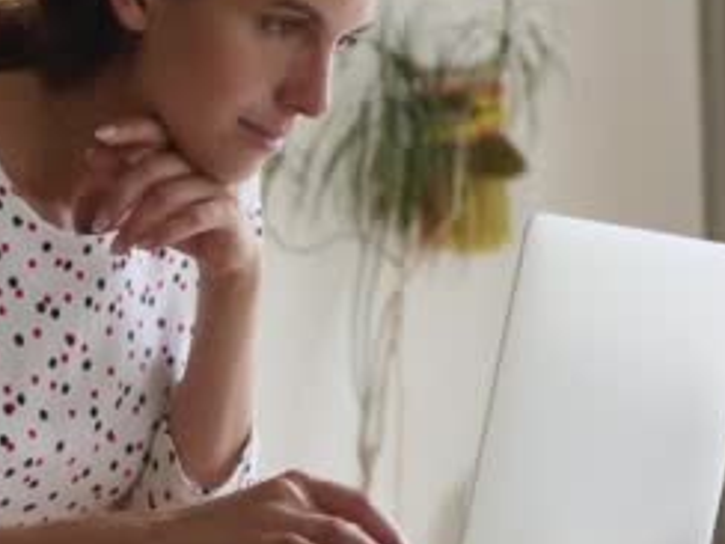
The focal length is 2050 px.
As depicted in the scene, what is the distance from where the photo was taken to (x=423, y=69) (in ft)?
12.8

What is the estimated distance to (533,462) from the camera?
3.93 ft

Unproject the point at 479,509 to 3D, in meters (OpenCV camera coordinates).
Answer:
(0.06, 0.13, 1.15)

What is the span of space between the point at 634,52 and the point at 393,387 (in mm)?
816

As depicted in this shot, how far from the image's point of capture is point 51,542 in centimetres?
118

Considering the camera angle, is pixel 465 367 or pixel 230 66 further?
pixel 465 367

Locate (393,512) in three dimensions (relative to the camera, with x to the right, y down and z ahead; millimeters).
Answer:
(58, 454, 3917)

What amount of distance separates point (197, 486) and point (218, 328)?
0.12m

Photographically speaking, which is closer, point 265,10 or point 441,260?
point 265,10

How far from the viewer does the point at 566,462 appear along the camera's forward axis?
1235 mm

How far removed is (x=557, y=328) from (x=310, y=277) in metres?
2.70

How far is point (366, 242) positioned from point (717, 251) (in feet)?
8.26

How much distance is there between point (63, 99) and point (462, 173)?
7.71 feet

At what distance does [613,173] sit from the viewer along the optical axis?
405 centimetres

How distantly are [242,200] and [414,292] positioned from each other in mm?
2232

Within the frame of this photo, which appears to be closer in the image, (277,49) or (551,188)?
(277,49)

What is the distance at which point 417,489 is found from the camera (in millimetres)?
3927

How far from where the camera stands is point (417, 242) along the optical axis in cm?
391

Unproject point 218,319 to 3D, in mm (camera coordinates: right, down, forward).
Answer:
(-109, 36, 1553)

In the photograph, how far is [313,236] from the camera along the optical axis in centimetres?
389

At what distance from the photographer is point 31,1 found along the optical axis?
5.51 feet
